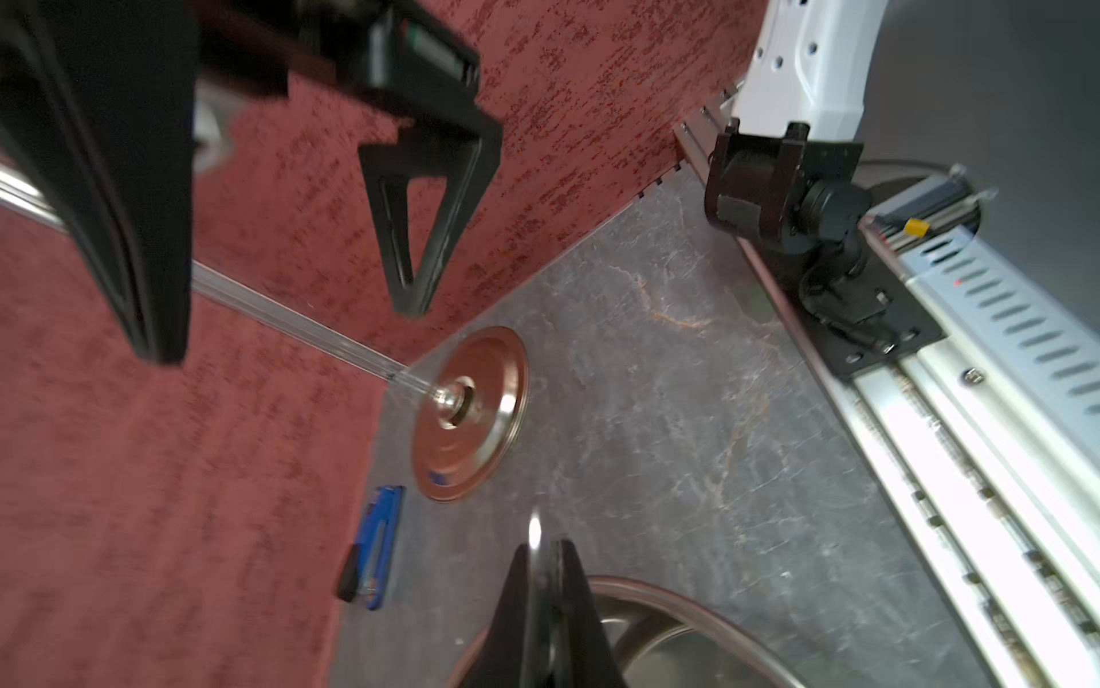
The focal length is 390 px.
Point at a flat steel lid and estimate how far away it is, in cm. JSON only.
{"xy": [471, 417], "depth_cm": 56.5}
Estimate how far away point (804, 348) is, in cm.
32.4
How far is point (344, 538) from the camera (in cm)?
68.0
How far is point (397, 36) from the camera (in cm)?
10.8
